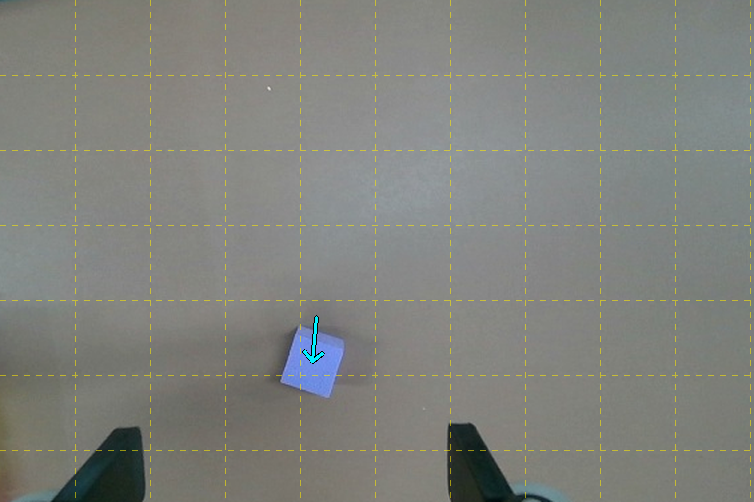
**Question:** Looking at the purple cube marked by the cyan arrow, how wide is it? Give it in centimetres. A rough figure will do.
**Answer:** The purple cube marked by the cyan arrow has a width of 6 centimeters.

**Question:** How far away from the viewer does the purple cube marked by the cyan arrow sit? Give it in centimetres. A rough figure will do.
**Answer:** Relative to the camera, the purple cube marked by the cyan arrow sits at a depth of 60 centimeters.

